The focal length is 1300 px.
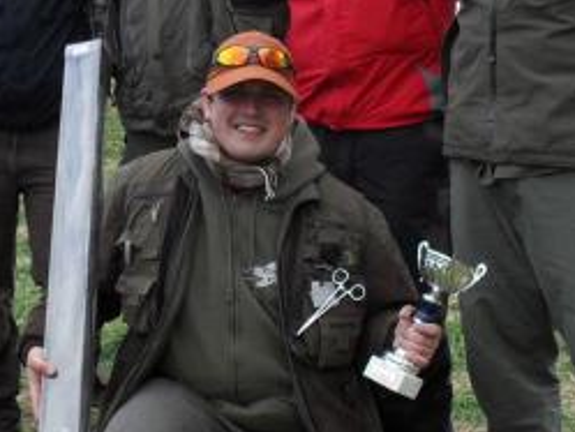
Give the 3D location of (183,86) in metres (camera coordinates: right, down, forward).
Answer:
(-0.32, -0.40, 3.99)

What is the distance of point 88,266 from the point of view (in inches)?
135

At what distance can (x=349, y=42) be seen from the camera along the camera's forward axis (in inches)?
144

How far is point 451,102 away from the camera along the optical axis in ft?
11.8

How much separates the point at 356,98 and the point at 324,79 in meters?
0.11

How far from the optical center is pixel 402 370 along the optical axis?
129 inches

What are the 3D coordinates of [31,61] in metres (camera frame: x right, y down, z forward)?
(-0.84, -0.51, 4.19)

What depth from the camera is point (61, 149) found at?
144 inches

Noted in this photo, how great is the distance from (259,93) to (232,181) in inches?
9.8

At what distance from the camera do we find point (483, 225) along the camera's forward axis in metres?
3.64

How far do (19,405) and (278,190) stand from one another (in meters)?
1.85

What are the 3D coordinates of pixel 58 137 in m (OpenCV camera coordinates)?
(-0.71, -0.24, 4.00)

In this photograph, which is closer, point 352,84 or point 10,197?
point 352,84

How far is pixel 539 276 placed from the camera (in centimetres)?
354

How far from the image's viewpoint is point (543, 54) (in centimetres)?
340

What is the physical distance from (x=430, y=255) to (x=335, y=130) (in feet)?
2.36

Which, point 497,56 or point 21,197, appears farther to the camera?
point 21,197

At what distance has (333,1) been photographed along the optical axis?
367cm

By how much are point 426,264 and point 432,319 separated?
0.52ft

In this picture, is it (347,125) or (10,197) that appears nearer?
(347,125)

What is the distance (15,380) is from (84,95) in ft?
4.48
